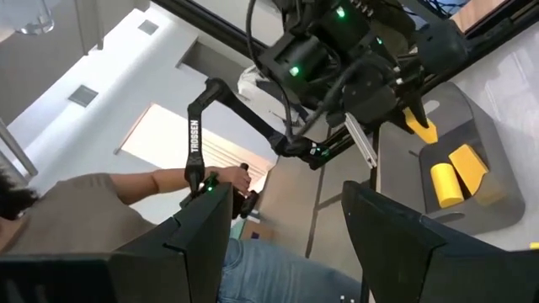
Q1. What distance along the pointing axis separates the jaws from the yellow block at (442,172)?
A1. Roughly 24.9 cm ahead of the tips.

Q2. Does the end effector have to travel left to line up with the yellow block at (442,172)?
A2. no

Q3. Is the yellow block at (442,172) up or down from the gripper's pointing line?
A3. Go down.

